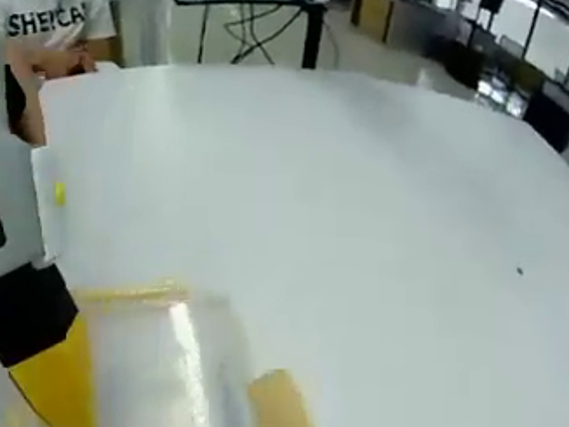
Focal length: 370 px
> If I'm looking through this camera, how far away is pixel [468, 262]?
35.7 centimeters
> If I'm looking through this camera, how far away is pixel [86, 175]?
34.5 centimeters
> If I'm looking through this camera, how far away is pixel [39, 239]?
7.4 centimeters
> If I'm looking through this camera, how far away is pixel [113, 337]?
22.0 centimeters
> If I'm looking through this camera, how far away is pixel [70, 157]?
36.5 centimeters
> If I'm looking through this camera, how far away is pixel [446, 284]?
32.4 centimeters
